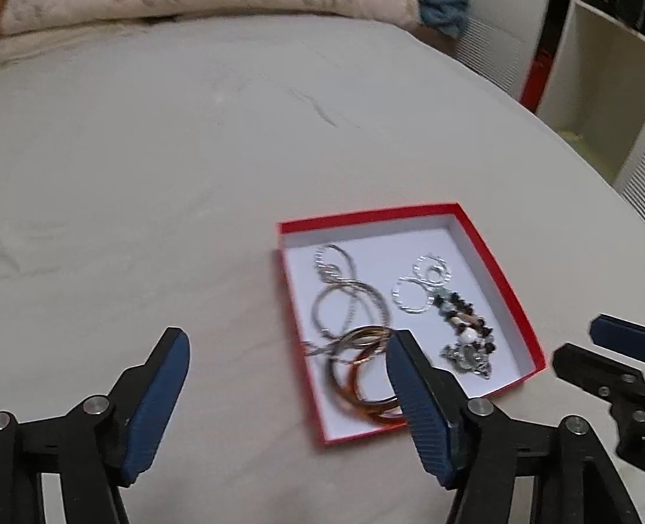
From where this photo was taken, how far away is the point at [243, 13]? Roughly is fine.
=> 40 inches
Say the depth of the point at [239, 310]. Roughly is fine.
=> 12 inches
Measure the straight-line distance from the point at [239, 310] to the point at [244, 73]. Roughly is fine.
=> 22 inches
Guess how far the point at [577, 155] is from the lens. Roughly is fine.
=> 24 inches
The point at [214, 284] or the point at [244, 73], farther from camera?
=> The point at [244, 73]
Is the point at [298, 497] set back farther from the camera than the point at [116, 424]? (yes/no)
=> Yes
